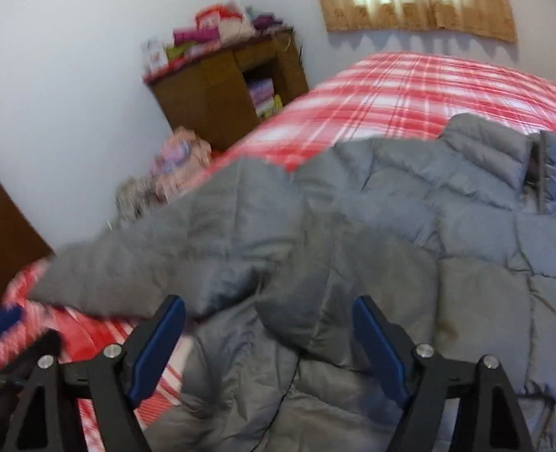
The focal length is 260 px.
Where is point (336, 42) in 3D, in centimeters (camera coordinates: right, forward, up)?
(47.4, 157.7, 142.3)

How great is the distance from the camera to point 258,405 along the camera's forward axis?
3.84 inches

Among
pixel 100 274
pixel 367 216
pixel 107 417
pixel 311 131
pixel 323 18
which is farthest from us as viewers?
pixel 323 18

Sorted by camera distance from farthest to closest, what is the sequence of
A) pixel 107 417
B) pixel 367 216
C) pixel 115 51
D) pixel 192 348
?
pixel 115 51 > pixel 367 216 > pixel 192 348 > pixel 107 417

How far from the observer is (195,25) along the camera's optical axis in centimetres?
144.7

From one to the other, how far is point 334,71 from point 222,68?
1.018m

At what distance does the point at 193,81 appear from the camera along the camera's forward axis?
1205 mm

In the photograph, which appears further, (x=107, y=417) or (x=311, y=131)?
(x=311, y=131)

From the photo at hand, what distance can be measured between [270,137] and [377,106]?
0.652 feet

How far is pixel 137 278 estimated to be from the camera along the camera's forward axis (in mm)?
201

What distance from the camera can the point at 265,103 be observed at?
5.571ft

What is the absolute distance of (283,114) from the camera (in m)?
0.470

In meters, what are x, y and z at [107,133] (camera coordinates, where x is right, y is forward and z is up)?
(-1.038, 1.245, 0.579)

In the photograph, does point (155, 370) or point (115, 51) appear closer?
point (155, 370)

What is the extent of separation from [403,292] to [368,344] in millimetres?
51

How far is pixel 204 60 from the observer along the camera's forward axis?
1132 mm

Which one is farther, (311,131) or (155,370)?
(311,131)

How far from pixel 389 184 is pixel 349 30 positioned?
195.5cm

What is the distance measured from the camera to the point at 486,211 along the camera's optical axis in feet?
0.479

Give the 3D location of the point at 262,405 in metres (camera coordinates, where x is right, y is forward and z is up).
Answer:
(-0.006, 0.098, -0.083)

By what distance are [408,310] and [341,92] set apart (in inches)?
19.87

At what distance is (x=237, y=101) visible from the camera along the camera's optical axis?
1400 millimetres

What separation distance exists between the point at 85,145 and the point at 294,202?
156.6cm
